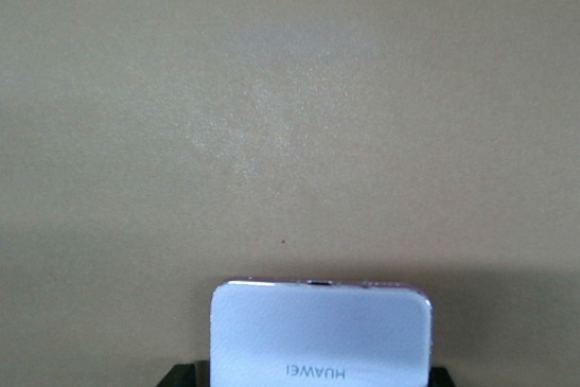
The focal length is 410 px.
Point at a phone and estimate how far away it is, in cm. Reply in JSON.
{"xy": [319, 363], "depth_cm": 13.7}
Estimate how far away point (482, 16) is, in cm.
14.8
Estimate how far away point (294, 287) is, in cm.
13.6
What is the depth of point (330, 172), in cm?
15.2
